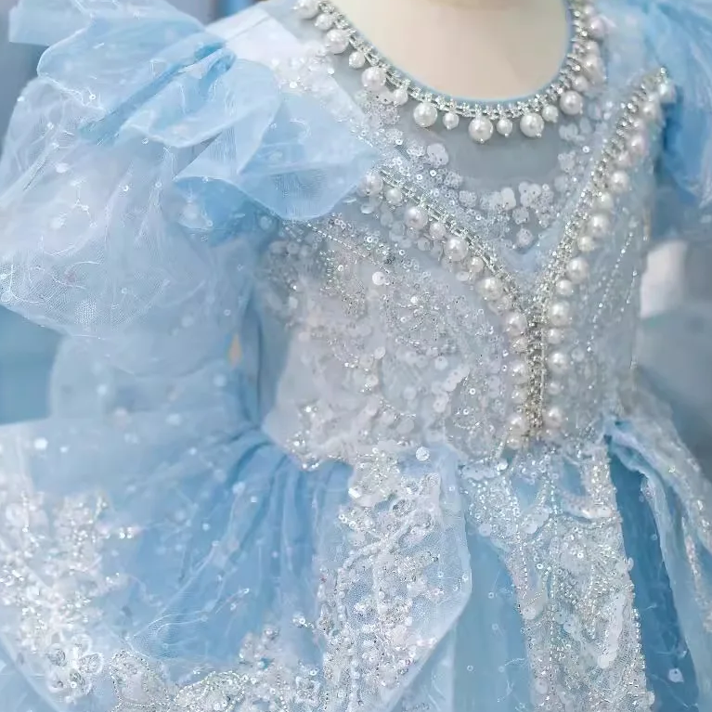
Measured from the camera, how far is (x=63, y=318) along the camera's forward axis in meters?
0.65

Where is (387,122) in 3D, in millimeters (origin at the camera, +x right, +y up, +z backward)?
(20, 150, -709)

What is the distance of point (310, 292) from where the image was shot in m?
0.72

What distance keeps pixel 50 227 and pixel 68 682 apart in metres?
0.26

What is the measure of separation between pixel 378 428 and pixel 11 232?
0.26m

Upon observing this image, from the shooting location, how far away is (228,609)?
694 millimetres

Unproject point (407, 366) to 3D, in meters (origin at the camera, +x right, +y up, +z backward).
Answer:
(0.03, -0.01, -0.71)

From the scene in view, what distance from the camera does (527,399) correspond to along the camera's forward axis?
73cm

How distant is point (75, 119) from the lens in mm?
656

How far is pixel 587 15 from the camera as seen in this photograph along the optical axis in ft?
2.64

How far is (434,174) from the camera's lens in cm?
71

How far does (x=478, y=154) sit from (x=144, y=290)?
0.24 metres

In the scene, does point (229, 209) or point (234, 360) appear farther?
point (234, 360)

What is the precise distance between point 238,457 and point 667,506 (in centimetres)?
30

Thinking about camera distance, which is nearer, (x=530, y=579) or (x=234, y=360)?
(x=530, y=579)

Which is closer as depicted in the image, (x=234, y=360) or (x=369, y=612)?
(x=369, y=612)

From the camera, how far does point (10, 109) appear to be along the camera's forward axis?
3.62 feet

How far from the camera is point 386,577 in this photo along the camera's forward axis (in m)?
0.66

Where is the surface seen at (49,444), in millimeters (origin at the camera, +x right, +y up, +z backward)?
(-216, -62, -773)

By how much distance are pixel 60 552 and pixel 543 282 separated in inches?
14.1

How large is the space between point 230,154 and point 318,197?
58 millimetres
